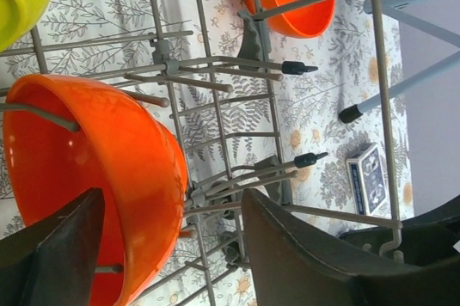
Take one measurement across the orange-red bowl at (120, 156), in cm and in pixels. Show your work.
Real size ~ 9.3 cm
Opposite edges: (24, 76), (161, 266)
Size in the image = sqrt((161 - 24)**2 + (266 - 76)**2) = 234 px
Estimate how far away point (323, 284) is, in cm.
6.6
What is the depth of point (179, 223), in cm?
14.4
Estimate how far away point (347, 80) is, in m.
0.509
